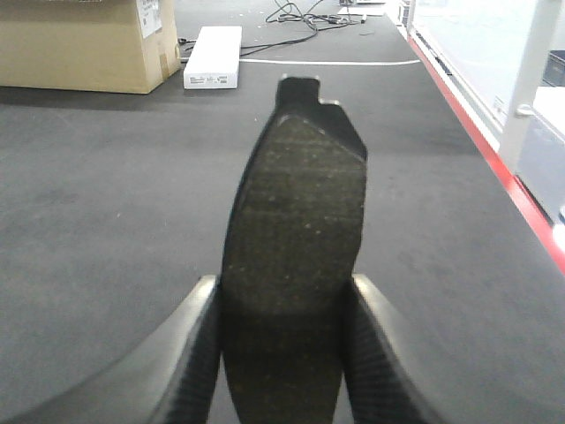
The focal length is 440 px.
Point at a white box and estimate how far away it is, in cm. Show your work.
Position in the image: (213, 66)
Edge pixels: (190, 57), (238, 57)
Span in pixels = 238 - 190 = 48 px
True span ≈ 13.6 cm
Distance from the camera = focal length × true span / span in pixels = 440 × 13.6 / 48 = 124.7 cm
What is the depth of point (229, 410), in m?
0.394
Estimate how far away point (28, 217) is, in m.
0.652
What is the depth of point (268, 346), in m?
0.127
